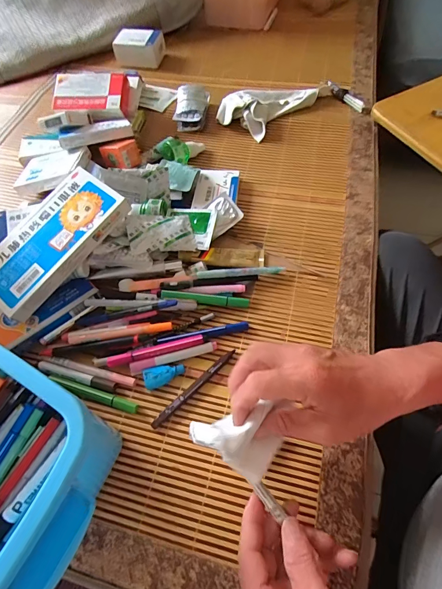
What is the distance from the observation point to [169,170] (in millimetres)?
569

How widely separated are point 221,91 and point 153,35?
0.802 ft

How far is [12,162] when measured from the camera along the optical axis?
2.209 feet

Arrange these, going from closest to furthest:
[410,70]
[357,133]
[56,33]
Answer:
[357,133]
[56,33]
[410,70]

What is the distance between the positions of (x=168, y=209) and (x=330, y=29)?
781 mm

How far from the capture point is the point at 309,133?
0.664 m

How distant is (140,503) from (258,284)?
0.309 m

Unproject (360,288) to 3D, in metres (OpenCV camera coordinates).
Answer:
(0.197, -0.009, 0.485)

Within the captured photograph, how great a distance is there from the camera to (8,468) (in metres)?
0.372

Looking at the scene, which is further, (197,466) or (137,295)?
(137,295)

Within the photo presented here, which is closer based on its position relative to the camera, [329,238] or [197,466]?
[197,466]

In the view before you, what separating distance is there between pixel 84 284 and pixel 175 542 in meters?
0.334

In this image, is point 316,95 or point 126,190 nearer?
point 126,190

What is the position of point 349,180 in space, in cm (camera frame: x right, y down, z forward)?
(22.0, -19.5, 59.2)

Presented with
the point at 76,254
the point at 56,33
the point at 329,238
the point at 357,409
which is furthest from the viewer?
the point at 56,33

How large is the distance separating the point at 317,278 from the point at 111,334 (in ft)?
0.973

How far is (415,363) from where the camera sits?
1.009 ft

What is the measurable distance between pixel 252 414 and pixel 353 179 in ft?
1.510

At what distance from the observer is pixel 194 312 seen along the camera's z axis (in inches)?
19.15

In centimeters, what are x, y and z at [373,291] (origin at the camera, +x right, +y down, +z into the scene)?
(21.5, -0.4, 48.6)

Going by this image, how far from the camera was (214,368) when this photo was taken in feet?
1.417

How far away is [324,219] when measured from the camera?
55.2cm

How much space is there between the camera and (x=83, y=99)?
659 millimetres
